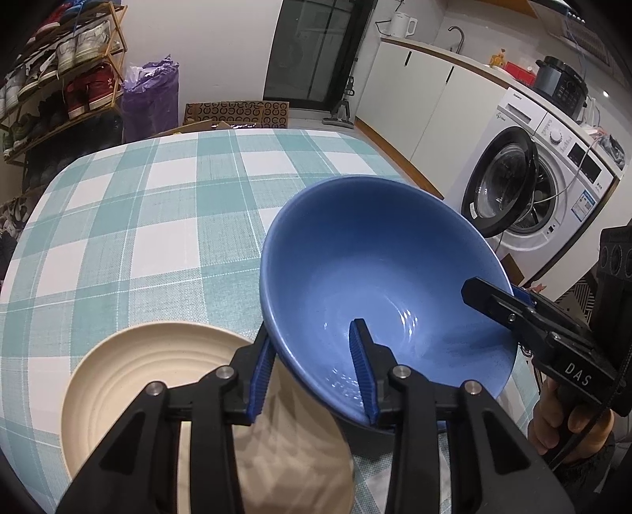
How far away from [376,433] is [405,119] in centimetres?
169.9

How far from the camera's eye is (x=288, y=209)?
0.13 m

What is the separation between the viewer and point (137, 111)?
51.9 cm

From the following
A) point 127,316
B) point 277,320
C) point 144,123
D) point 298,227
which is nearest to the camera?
point 277,320

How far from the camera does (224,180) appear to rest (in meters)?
0.30

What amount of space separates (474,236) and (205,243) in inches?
9.81

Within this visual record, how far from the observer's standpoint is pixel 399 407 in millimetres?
63

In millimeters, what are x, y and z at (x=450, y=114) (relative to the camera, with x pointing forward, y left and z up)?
(1005, -758, 821)

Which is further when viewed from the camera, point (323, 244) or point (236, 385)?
point (323, 244)

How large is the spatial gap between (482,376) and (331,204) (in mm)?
152

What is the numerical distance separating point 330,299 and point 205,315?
10.7 centimetres

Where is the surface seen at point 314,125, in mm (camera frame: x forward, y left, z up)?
(1654, 0, 1046)

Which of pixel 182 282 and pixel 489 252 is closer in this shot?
pixel 489 252

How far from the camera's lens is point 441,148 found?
3.759 feet

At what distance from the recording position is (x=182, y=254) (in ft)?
0.72

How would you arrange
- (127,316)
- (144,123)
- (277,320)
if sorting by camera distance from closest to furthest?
1. (277,320)
2. (127,316)
3. (144,123)

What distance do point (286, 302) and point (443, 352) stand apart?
0.404ft

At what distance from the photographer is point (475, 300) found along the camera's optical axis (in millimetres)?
125

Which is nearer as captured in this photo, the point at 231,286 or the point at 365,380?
the point at 365,380

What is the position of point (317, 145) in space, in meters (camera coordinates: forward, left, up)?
(0.428, -0.007, 0.224)

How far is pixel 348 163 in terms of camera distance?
1.340 feet

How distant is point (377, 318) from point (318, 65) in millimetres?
1952

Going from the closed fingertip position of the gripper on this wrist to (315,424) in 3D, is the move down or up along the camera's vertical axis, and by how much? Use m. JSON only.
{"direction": "down", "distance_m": 0.068}

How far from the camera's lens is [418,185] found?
1385 mm

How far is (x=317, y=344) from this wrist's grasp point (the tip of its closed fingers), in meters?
0.02

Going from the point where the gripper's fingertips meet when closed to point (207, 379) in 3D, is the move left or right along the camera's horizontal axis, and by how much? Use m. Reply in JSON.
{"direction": "left", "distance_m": 0.036}

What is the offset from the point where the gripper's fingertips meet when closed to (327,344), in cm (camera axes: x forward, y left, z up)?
(2.2, -0.9, -1.9)
